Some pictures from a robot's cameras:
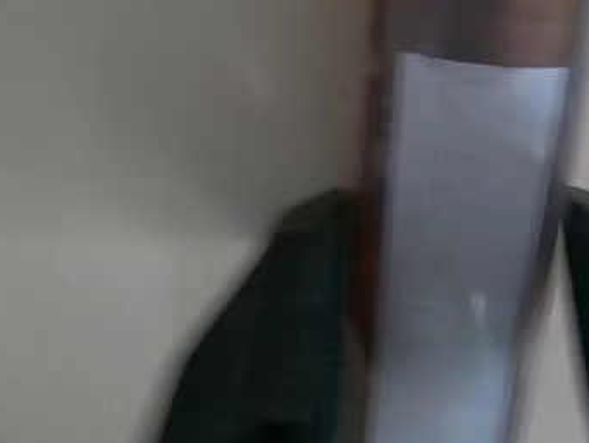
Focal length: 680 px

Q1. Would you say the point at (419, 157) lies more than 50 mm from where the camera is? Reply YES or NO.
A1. YES.

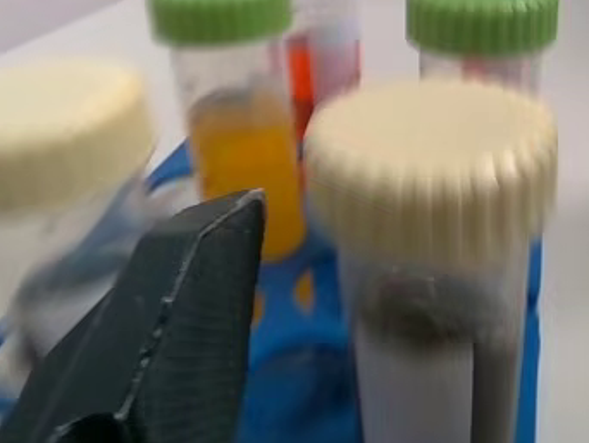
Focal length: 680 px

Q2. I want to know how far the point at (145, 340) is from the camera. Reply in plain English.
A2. Close to 67 mm.

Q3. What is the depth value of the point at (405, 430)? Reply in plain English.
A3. Close to 119 mm.

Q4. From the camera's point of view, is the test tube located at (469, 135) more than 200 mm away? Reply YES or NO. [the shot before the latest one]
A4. NO.

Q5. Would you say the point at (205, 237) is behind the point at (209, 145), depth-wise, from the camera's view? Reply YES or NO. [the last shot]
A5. NO.

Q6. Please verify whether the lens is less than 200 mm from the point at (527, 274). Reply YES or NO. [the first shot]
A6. YES.

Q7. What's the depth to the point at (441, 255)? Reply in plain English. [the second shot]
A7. 93 mm or so.

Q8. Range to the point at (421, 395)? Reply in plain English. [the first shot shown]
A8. The depth is 98 mm.

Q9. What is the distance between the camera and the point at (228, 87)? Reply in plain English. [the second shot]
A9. Approximately 177 mm.

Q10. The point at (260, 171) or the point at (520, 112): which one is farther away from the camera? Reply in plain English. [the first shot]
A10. The point at (260, 171), it's more distant.

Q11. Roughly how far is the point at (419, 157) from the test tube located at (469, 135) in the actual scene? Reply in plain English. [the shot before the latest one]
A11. The distance is about 7 mm.

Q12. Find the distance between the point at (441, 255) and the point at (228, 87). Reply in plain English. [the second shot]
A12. I get 100 mm.

